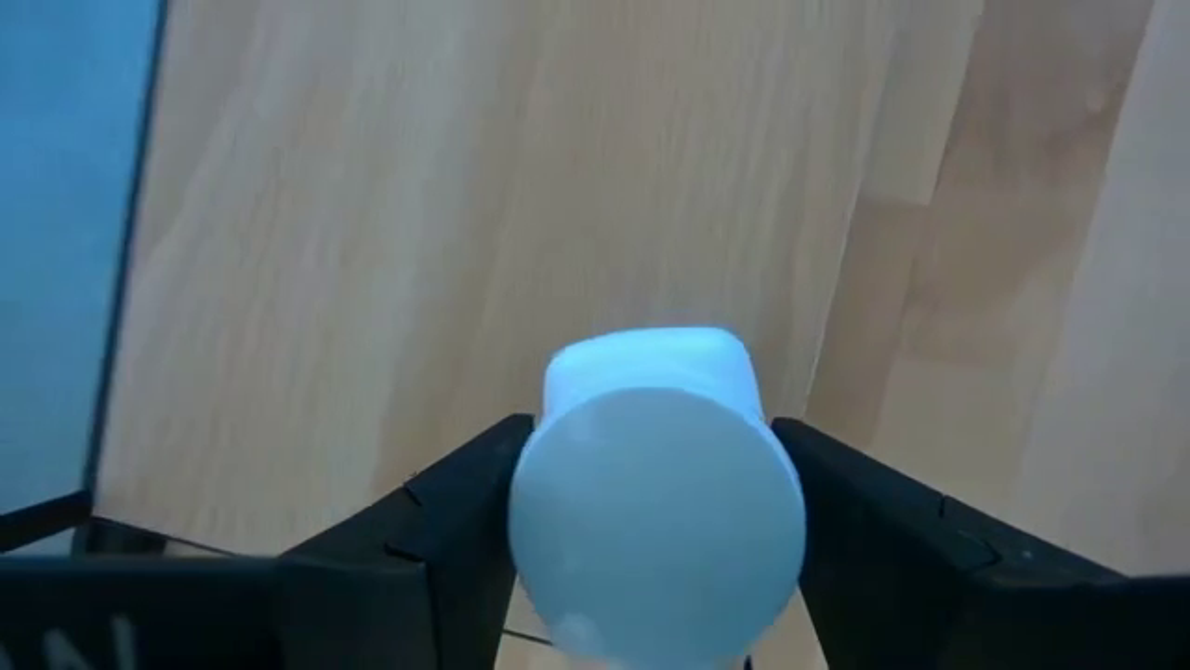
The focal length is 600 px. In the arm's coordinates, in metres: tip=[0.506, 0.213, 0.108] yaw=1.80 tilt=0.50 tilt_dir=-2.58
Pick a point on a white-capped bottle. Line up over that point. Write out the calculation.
White-capped bottle: pixel (655, 488)
Spot straight below the gripper: (654, 445)
Gap right in the image ≈ 0.002 m
Gap up in the image ≈ -0.004 m
Image right, in the arm's axes = (cos(yaw), sin(yaw)) = (cos(1.80), sin(1.80)) = (-0.227, 0.974)
Image up, in the arm's axes = (-sin(yaw), cos(yaw)) = (-0.974, -0.227)
Move = gap right × image right + gap up × image up = 0.002 × (-0.227, 0.974) + (-0.004) × (-0.974, -0.227) = (0.003, 0.003) m
Target = tip + move = (0.506, 0.213) + (0.003, 0.003) = (0.509, 0.216) m
Length of the move = √(0.003² + 0.003²) = 0.004 m
Already lined up (within 0.02 m)? 0.004 < 0.02, so yes
